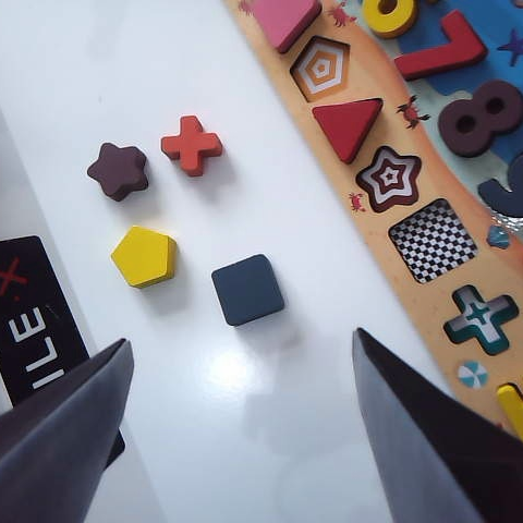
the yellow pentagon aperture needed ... 4 cm
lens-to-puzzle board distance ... 24 cm
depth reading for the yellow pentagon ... 28 cm
